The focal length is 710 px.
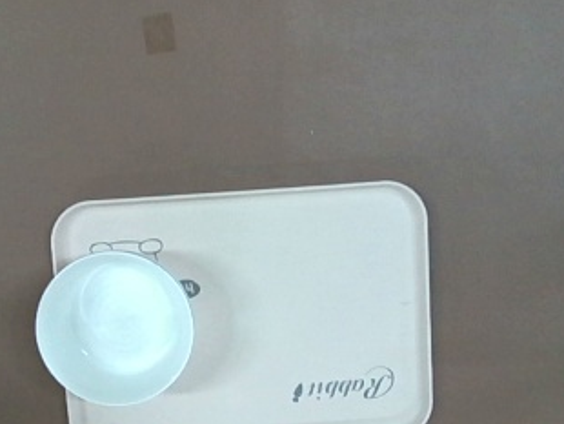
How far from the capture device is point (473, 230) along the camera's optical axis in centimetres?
59.8

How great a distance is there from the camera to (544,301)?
607 millimetres

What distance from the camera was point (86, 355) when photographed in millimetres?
549

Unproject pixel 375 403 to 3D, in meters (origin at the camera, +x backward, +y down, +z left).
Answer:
(-0.597, 0.162, -0.079)

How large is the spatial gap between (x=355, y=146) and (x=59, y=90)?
0.796 ft

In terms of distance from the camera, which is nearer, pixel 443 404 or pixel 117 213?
pixel 117 213

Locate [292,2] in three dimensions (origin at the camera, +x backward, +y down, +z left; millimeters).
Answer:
(-571, -164, -7)

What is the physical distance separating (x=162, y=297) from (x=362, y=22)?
0.884 ft

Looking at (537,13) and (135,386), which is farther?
(537,13)

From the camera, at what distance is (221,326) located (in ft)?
1.905

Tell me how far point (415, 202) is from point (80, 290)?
27.9 centimetres

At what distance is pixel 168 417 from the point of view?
0.581 metres

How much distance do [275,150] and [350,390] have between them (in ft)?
0.691

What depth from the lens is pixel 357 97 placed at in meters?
0.581

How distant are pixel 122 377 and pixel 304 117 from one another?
0.256 metres

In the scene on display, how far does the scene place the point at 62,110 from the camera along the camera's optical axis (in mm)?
559

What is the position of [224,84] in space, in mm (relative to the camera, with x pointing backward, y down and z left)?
(-570, -101, 47)

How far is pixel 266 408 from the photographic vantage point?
589mm

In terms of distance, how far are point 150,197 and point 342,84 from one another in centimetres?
17.9

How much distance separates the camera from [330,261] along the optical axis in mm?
585
